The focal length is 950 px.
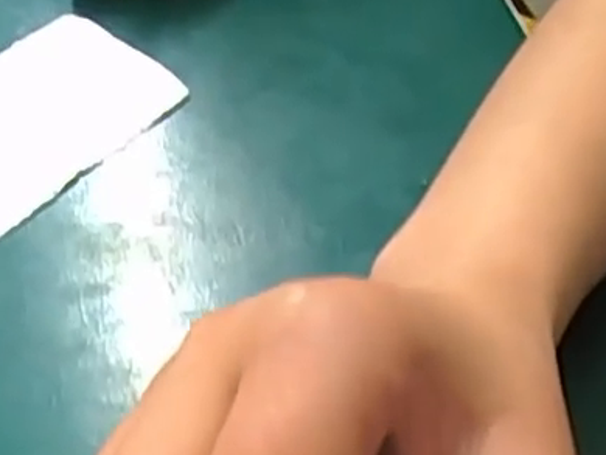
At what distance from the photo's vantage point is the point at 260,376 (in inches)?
5.67

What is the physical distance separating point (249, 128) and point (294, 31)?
52mm

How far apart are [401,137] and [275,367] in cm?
18.9

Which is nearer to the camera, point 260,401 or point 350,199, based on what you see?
point 260,401

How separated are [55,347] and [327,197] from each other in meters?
0.097

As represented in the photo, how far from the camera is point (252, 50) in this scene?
0.350 metres

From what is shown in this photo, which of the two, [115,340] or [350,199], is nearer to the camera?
[115,340]

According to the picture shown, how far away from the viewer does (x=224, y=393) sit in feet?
0.490

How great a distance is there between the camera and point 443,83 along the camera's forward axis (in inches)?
13.56

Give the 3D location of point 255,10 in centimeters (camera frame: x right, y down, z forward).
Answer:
(-1.8, -8.2, 36.5)

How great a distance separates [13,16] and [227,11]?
0.089 m

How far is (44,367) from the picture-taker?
0.881 feet

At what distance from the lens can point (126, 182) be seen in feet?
1.023

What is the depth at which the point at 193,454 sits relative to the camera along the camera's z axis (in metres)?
0.144

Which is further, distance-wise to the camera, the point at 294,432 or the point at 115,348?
the point at 115,348

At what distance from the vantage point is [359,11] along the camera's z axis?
362 millimetres

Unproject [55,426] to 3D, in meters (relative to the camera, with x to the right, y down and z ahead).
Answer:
(-0.069, 0.055, 0.257)

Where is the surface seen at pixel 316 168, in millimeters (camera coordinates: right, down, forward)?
(4, -19, 312)

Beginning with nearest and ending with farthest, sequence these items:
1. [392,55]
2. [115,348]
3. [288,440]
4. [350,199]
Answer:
[288,440] → [115,348] → [350,199] → [392,55]

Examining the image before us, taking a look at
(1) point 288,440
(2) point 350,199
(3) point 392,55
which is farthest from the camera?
(3) point 392,55

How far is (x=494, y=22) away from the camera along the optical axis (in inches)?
14.58

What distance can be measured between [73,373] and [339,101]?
0.133 m

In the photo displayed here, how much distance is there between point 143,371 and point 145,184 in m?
0.070
